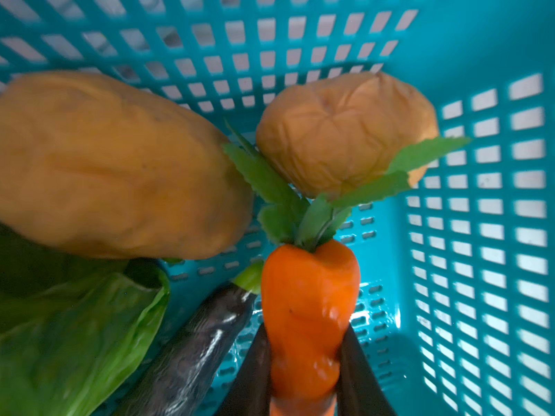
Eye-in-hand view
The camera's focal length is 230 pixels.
camera to the orange carrot at pixel x=309, y=306 distance pls
[centimeters] Roughly is fine.
7 cm.
Could you estimate how far the dark glossy long vegetable at pixel x=197, y=346 is from the camera in centimeters? Roughly is fine.
14 cm.
how much deeper in the frame is the point at x=536, y=347 than the point at x=550, y=82
[centimeters] Roughly is fine.
3 cm.
Less than 9 cm between the lens and the point at x=376, y=301?
No.
What's the 3D distance the dark glossy long vegetable at pixel x=197, y=346 to the orange carrot at pixel x=309, y=306 in centimeters? Roughly is fine.
10 cm.
